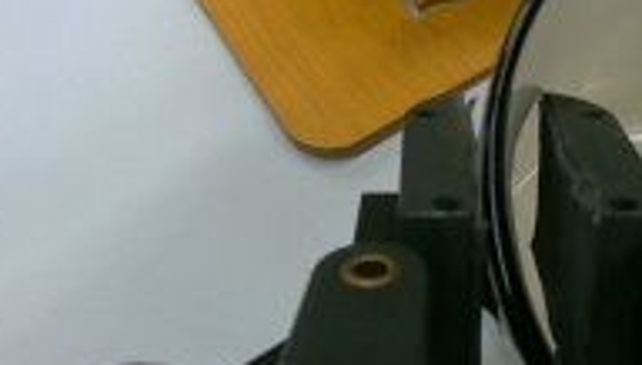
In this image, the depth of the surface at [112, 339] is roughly 17 cm.
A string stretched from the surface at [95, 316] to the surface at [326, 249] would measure 5 cm.
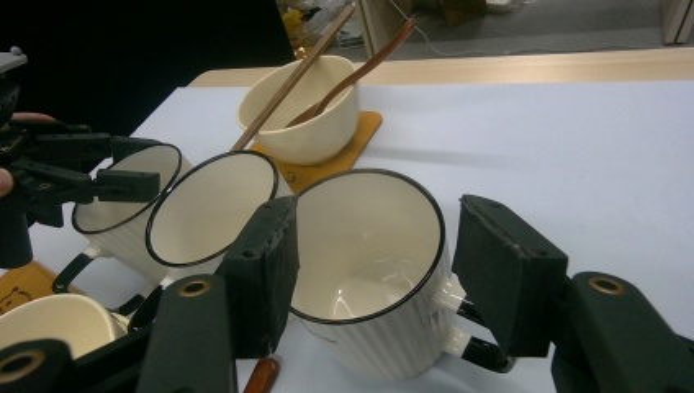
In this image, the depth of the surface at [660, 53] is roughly 35 cm.
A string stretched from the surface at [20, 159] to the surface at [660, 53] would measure 56 cm.
